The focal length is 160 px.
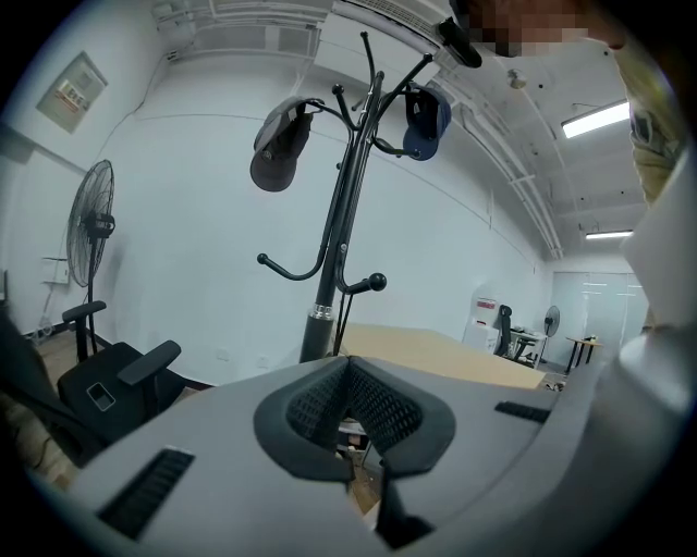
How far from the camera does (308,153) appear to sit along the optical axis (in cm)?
107.7

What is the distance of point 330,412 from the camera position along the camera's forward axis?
8.4 centimetres

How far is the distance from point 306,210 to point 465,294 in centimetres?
187.4

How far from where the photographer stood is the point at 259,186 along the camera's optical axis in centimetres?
29.9

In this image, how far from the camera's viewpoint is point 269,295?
104.1cm

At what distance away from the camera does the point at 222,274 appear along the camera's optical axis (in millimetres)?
938

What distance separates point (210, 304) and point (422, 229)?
1797mm

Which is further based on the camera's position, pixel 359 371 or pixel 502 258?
pixel 502 258

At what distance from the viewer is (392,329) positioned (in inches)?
48.67

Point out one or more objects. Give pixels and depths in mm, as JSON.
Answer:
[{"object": "stand", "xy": [328, 282], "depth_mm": 292}]

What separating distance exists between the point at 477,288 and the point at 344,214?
2.16 m

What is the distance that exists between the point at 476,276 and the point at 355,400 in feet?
7.50

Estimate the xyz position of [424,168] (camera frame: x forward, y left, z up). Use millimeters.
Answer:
(1440, -779, 1116)

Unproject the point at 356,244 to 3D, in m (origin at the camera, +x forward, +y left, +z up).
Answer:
(1.215, -0.060, 0.237)

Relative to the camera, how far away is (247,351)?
1.00 m

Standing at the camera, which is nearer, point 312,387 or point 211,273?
point 312,387

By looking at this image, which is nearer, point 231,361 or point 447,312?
point 231,361

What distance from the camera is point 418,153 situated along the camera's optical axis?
328mm
